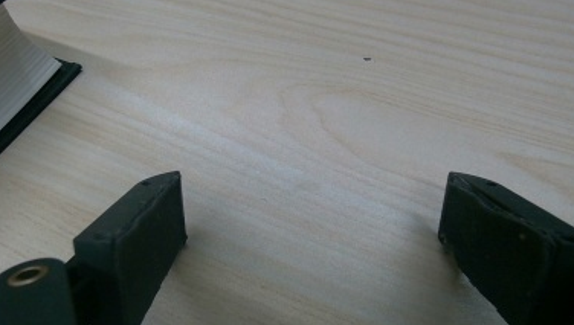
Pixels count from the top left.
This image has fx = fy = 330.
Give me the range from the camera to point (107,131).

12.2 centimetres

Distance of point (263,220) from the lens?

10.5 centimetres

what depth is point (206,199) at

10.9 centimetres

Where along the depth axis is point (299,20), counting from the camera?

15.5 centimetres

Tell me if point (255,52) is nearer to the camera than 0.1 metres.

no

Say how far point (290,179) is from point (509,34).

12.4 centimetres

